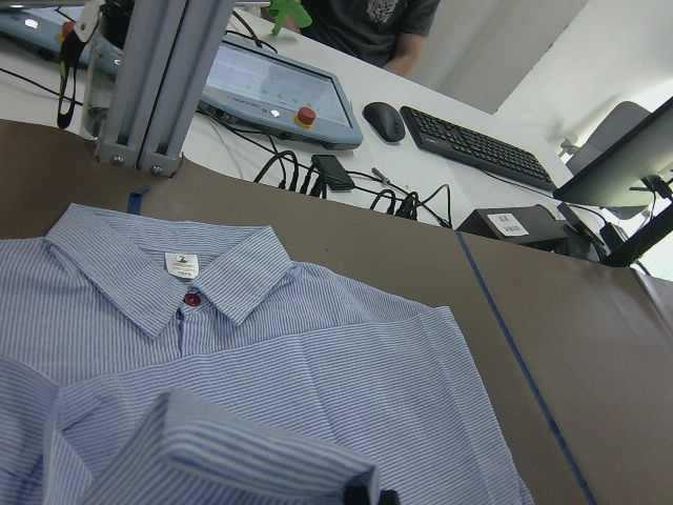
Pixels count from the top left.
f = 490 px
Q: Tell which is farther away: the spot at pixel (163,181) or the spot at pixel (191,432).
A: spot at pixel (163,181)
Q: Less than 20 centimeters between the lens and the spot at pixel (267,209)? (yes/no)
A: no
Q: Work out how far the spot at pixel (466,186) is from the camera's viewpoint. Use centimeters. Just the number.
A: 100.8
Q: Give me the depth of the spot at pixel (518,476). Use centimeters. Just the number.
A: 39.7
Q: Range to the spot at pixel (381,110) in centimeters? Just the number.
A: 98.3
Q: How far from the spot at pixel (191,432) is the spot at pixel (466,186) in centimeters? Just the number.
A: 92.6
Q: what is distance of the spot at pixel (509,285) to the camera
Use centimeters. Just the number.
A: 62.2
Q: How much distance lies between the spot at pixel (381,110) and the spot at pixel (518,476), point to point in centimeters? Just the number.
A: 75.4
